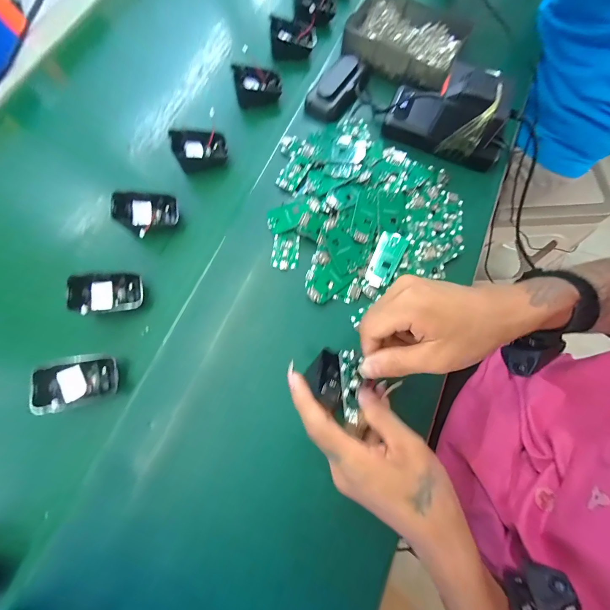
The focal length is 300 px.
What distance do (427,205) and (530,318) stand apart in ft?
0.63

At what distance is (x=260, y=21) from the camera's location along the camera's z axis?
2.914ft

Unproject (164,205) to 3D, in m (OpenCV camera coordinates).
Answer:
(-0.171, -0.121, 0.358)

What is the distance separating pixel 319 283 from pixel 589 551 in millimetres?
323

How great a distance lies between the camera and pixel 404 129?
0.39m

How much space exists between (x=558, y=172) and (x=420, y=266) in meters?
0.45

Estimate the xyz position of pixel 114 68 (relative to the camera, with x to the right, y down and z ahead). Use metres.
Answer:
(-0.455, -0.567, 0.707)

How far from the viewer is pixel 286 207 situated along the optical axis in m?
0.36

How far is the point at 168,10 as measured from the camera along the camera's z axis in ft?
2.35

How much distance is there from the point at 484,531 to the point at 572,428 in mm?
150

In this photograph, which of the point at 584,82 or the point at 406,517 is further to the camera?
the point at 584,82

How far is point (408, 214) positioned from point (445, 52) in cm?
26.1

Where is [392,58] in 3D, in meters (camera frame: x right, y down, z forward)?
(0.118, -0.334, 0.401)

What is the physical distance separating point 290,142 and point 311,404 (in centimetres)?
34.1

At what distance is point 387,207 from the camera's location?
0.35 metres

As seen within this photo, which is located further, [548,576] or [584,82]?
[584,82]

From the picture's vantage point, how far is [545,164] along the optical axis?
0.55 meters

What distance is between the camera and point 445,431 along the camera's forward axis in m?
0.38

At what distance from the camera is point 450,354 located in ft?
0.71

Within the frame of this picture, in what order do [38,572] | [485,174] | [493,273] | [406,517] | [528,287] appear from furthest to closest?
[493,273], [485,174], [38,572], [528,287], [406,517]

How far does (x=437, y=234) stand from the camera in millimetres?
360

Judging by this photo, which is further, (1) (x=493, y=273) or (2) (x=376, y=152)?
(1) (x=493, y=273)

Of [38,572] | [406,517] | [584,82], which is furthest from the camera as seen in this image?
[584,82]
